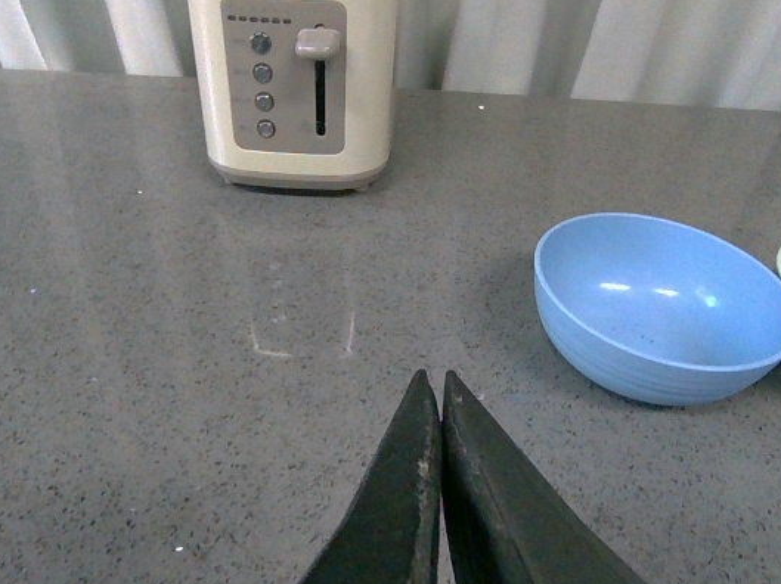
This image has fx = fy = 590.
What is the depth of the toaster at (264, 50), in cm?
42.0
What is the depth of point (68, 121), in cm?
60.1
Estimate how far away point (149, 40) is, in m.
0.692
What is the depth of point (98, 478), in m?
0.266
